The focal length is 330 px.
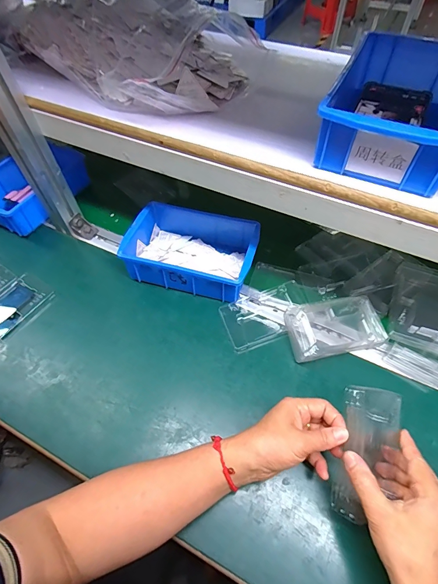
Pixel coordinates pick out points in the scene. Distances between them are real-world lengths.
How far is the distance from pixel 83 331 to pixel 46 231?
0.25 metres

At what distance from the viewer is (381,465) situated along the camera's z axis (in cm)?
38.5

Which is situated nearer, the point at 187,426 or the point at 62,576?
the point at 62,576

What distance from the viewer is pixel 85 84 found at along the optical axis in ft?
1.45

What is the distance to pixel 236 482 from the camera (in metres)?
0.35

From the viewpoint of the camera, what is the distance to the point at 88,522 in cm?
32.6

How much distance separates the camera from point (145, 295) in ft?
1.79

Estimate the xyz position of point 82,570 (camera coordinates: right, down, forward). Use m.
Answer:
(-0.131, 0.266, 0.319)

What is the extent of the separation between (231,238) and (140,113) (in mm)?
242

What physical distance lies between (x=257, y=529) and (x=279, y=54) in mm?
569

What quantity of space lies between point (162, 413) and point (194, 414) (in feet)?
0.14

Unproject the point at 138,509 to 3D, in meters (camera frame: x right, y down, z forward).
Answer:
(-0.080, 0.217, 0.334)

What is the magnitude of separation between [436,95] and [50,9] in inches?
19.57

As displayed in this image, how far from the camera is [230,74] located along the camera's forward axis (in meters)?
0.45

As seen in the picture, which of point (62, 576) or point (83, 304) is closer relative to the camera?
point (62, 576)

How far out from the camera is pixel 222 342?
0.48 m

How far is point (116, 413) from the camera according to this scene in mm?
444

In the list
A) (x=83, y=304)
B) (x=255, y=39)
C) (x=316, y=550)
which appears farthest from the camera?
(x=83, y=304)

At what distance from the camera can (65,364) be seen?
1.574 ft

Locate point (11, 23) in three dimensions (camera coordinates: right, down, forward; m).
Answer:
(-0.301, -0.389, 0.484)

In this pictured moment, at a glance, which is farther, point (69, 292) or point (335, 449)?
point (69, 292)

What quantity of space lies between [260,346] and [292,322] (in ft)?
0.19

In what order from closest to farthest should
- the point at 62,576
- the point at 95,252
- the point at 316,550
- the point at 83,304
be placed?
the point at 62,576 < the point at 316,550 < the point at 83,304 < the point at 95,252
